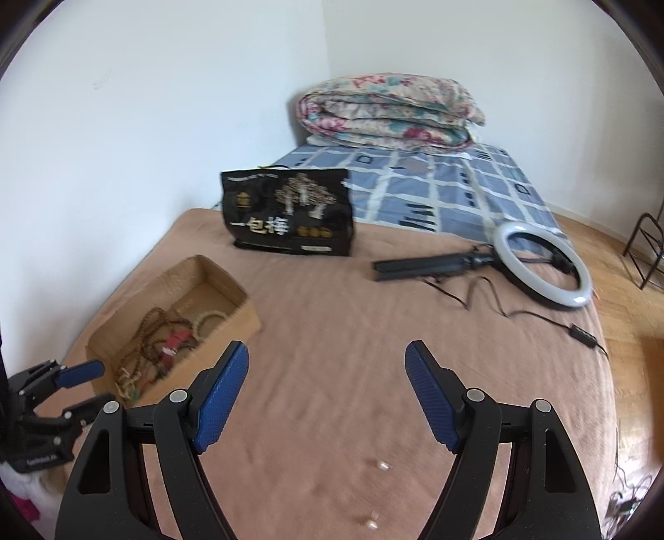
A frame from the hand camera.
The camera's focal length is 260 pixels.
How far is the folded floral quilt at (390,112) from me, looking through this camera? Roughly is fine. Say it as you would aloud.
=> Eighty-two centimetres.
Now determine: the point at (355,239) or the point at (343,424), which is farther from the camera?
=> The point at (355,239).
Work out how far the folded tripod at (435,266) is from the camera's viewpoint. Roughly is fine. Say it as you would aloud.
=> Thirty-eight centimetres.
From the folded floral quilt at (390,112), how far is the folded tripod at (435,266)? Roughly is fine. Say it as you would aloud.
=> Seventy-five centimetres.
How far away does the point at (328,249) sit from the point where this was shot? Roughly is fine. Say it as you would aloud.
=> Forty-three centimetres.
Going by depth from the camera, is the point at (151,417) the nearer one relative to the point at (288,361)? True or false?
=> True.
Please give distance of the point at (328,249) from the point at (477,223). Roughly is fine. Say it as you would aloud.
=> Thirty-six centimetres.
